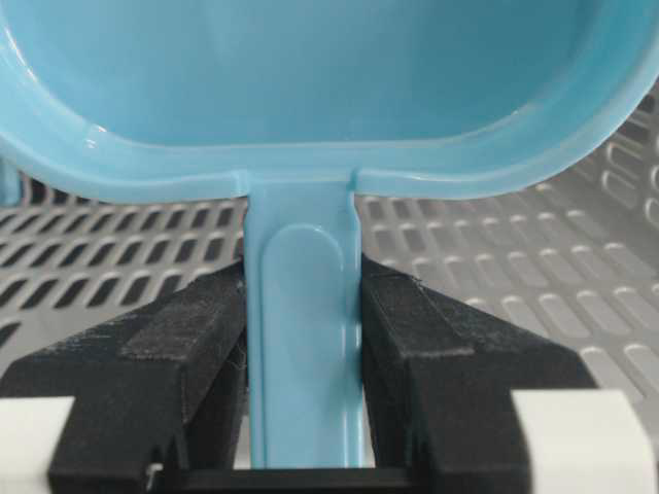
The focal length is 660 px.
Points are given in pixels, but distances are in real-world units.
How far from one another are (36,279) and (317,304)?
0.271 metres

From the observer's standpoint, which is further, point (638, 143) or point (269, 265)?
point (638, 143)

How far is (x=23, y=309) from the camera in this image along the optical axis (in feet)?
1.091

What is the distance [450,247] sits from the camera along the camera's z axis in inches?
14.40

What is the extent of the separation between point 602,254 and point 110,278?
0.265 m

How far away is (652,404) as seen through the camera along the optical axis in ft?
0.842

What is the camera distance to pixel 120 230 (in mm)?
401

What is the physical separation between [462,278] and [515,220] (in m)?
0.072

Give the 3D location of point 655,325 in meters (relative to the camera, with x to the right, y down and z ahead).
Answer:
(0.154, 0.038, 0.298)

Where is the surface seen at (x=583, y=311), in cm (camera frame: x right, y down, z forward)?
(12.6, 3.3, 31.0)

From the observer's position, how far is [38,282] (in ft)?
1.161

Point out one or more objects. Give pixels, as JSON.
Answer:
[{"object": "dustpan", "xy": [308, 94]}]

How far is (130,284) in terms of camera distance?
1.143 feet

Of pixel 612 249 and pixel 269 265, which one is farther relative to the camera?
pixel 612 249

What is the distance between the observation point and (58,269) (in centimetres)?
36.5

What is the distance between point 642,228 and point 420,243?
0.385 feet

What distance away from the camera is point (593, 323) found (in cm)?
30.2
